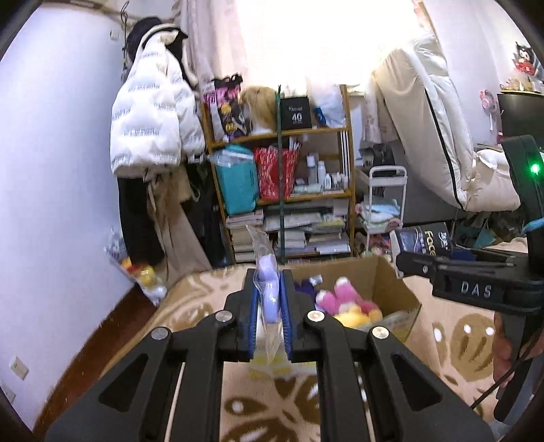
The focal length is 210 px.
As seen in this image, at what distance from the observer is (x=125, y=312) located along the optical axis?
920mm

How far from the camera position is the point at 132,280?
3.407ft

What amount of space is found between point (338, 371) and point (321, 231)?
1.091 metres

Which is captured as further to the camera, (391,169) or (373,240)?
(373,240)

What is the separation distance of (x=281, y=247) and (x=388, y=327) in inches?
30.53

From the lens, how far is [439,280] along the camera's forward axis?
0.306ft

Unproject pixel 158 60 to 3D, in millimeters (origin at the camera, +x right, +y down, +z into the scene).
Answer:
(-477, -697, 607)

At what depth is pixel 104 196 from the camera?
2.805 feet

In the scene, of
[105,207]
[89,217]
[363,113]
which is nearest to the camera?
[89,217]

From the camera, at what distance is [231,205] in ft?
3.340

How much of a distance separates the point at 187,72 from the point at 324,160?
942 mm

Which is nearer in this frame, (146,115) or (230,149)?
(146,115)

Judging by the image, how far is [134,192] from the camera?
31.78 inches

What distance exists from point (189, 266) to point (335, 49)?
1.457 metres

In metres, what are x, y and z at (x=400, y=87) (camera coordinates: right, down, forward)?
(0.572, -0.585, 0.640)

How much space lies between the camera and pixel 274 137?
0.925 m

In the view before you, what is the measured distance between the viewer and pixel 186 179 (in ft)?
3.283
